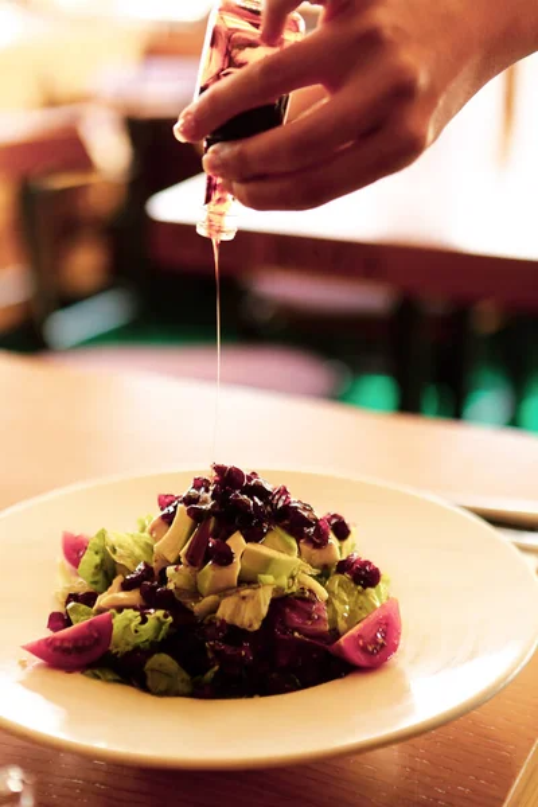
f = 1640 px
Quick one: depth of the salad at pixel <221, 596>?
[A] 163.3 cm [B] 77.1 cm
B
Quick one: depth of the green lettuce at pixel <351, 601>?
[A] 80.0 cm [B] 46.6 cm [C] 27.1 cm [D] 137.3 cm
A
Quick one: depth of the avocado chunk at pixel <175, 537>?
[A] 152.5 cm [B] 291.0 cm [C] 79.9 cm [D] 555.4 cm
C
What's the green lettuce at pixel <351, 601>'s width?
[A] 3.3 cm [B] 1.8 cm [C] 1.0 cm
A
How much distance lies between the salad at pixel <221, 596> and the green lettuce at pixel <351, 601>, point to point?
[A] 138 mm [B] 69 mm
B
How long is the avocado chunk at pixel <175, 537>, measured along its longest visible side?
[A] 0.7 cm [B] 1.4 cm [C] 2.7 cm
C
